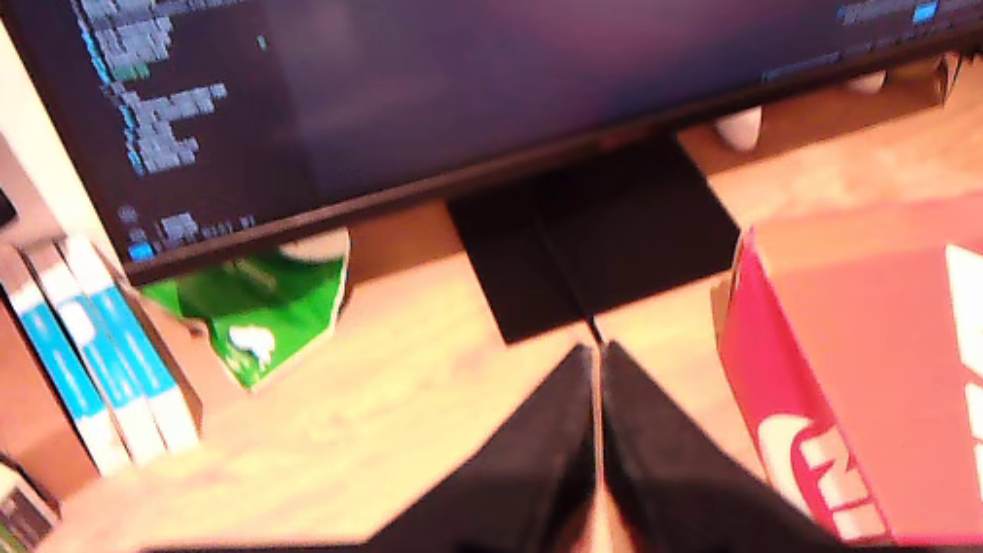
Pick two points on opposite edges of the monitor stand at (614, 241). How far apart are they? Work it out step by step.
Actual size ≈ 18.2 cm
Endpoints: (482, 282), (722, 208)
Size in the image = sqrt((722 - 482)^2 + (282 - 208)^2) = 251 px
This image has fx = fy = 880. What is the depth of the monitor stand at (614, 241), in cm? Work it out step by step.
Distance = focal length * actual size / size in the image = 880 * 18.2 / 251 = 63.8 cm
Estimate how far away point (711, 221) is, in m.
0.63
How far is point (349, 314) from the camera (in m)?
0.58
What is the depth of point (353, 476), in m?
0.50
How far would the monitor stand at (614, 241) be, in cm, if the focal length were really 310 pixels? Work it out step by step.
Distance = focal length * actual size / size in the image = 310 * 18.2 / 251 = 22.5 cm
